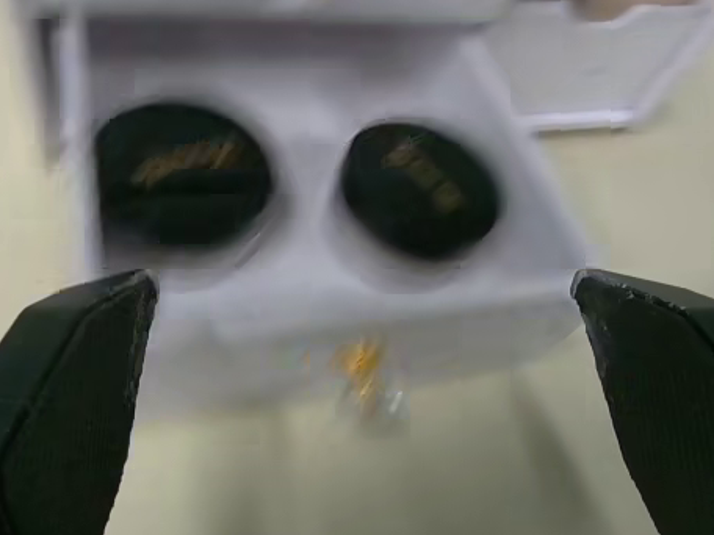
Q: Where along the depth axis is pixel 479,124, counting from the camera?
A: roughly 217 mm
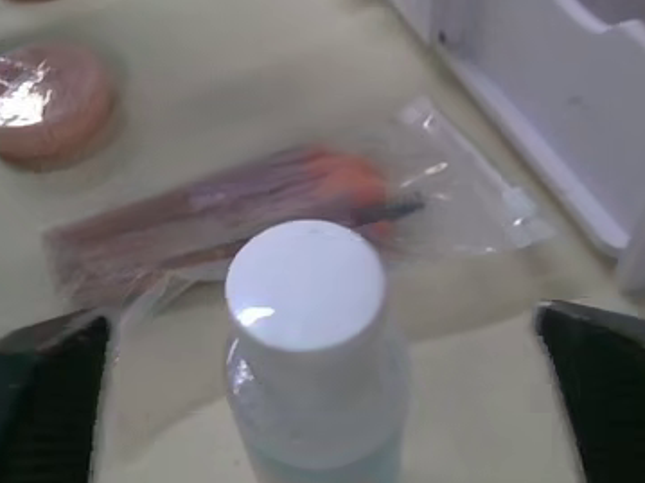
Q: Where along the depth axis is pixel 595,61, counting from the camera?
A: roughly 196 mm
